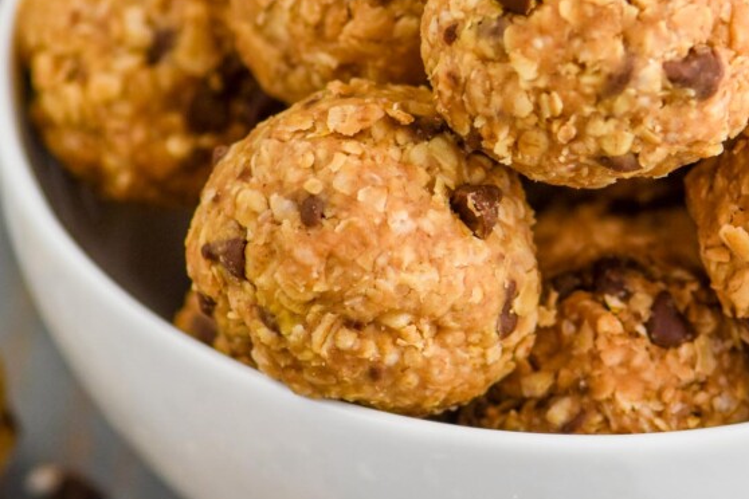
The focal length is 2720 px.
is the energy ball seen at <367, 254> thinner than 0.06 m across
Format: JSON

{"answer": true}

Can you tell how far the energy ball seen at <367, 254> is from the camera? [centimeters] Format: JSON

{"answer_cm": 27.8}

